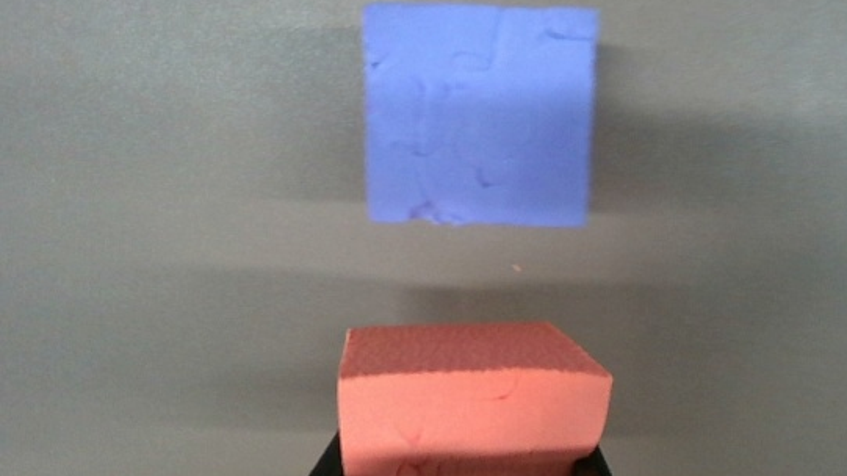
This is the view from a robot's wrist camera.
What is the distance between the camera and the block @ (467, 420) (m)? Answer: 0.130 meters
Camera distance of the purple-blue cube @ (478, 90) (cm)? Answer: 16.2 centimeters
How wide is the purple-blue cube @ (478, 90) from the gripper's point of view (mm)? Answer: 61 millimeters
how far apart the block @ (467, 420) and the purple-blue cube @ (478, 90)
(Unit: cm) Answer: 8.5 centimeters
